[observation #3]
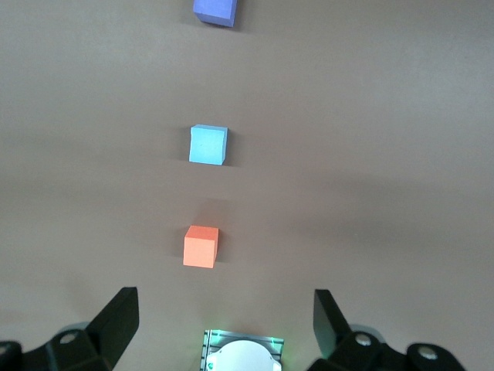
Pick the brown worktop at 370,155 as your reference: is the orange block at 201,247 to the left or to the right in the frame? left
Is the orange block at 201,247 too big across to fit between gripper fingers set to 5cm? Yes.
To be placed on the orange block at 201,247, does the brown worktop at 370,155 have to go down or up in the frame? down
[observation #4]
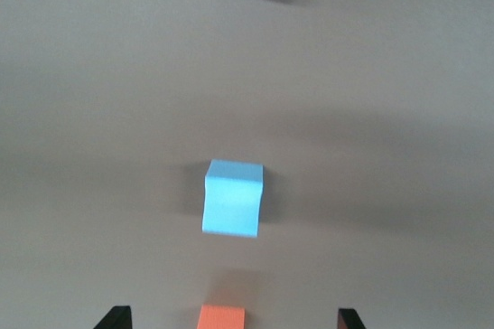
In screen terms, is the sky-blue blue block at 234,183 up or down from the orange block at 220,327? up
